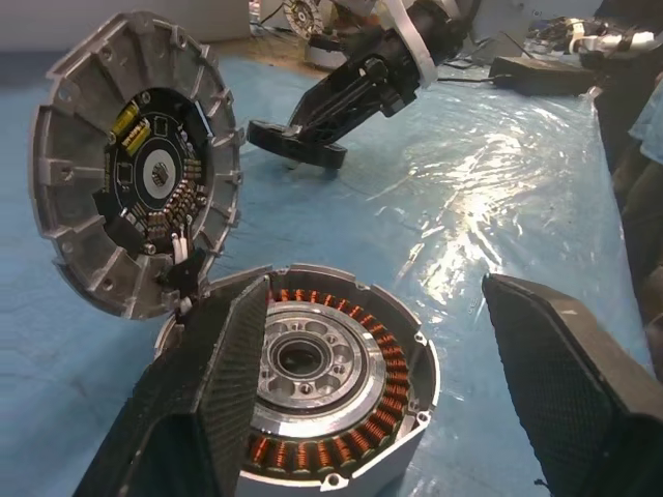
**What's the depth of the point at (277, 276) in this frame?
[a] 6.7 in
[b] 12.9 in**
[a]

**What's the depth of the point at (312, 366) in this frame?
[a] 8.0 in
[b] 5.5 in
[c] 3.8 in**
[b]

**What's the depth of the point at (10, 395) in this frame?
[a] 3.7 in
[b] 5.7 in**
[b]

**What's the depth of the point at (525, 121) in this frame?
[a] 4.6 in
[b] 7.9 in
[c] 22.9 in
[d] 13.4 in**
[c]

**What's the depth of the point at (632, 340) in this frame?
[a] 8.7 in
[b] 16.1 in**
[a]

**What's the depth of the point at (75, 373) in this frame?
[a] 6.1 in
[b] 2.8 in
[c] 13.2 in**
[a]

